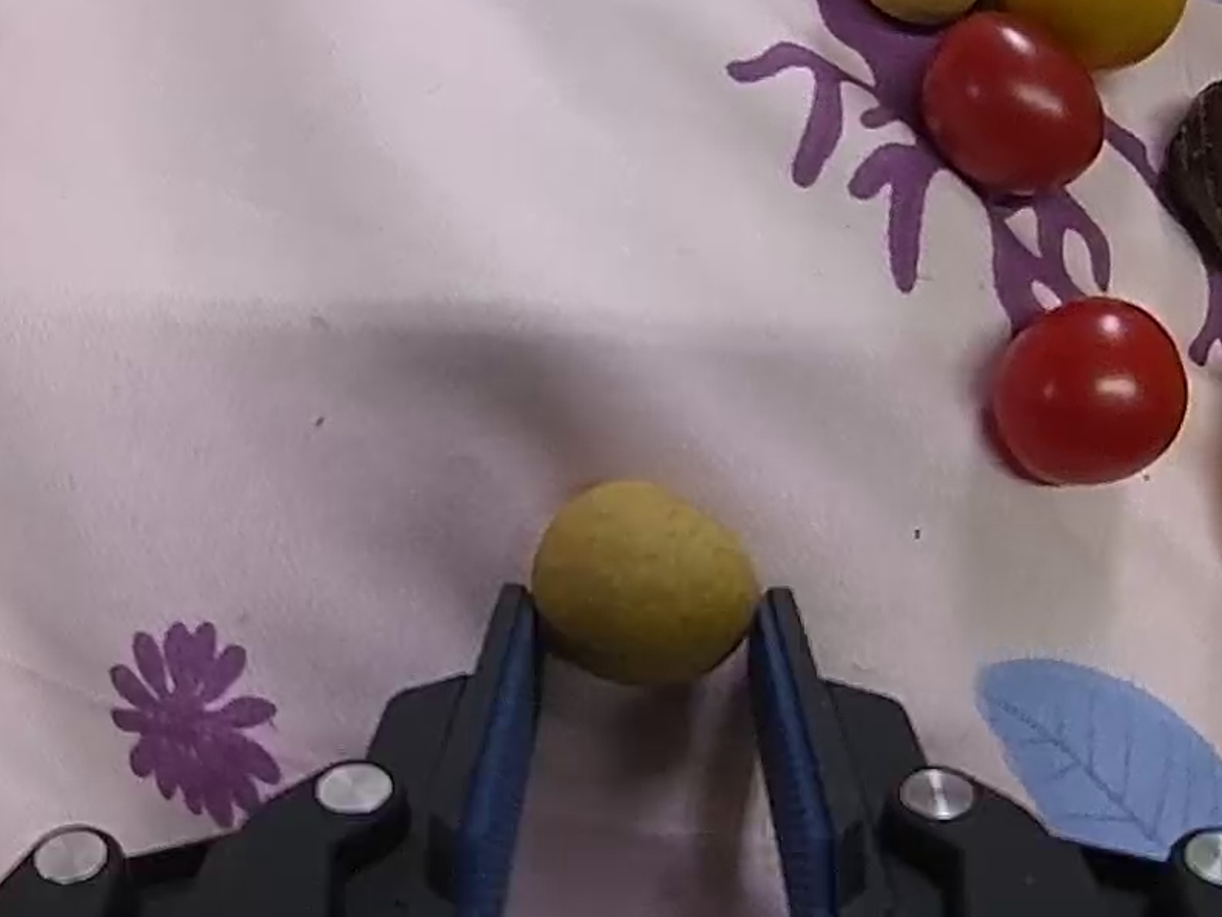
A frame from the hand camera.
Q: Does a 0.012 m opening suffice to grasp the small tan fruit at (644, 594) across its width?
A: no
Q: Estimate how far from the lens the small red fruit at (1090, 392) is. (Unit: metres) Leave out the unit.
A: 0.130
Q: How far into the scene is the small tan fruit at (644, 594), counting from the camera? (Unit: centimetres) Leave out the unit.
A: 11.1
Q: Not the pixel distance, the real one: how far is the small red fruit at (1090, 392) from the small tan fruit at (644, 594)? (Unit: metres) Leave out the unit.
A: 0.073
